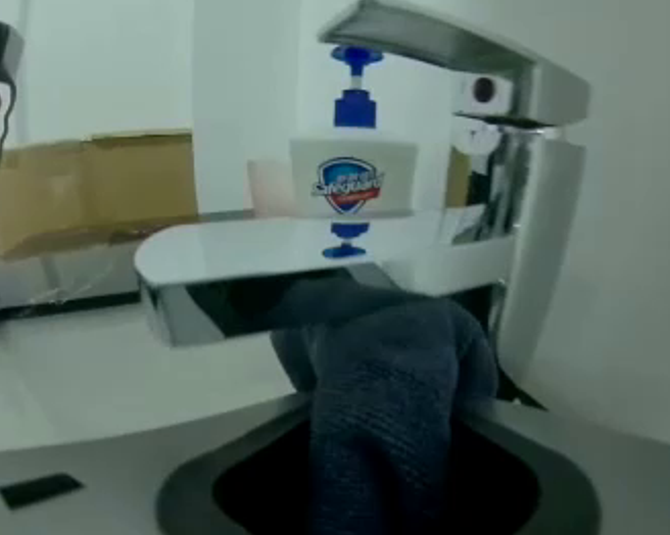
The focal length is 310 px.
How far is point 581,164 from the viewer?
0.09 metres

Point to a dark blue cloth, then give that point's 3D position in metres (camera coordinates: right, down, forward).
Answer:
[376,433], at (0.010, 0.042, 0.072)

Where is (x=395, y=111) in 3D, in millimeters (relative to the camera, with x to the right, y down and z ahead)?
(59, -159, 286)

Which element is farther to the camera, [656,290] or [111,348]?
[111,348]

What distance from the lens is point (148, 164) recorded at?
0.75 m

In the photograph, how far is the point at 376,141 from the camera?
7.19 inches

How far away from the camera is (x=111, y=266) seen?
0.33m

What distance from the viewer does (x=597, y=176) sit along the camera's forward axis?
124 mm

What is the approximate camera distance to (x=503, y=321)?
0.11 m

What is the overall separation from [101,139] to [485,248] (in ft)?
3.09

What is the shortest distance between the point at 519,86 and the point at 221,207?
23.19 inches

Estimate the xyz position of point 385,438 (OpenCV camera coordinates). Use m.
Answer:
(0.012, 0.043, 0.072)

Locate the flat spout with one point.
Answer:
[301,264]

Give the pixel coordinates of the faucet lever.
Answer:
[450, 50]

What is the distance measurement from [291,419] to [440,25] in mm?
113

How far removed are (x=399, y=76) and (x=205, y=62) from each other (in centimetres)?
40.9

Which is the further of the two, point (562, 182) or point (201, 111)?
point (201, 111)

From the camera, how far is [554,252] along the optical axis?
109 millimetres

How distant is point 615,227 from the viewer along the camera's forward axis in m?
0.12
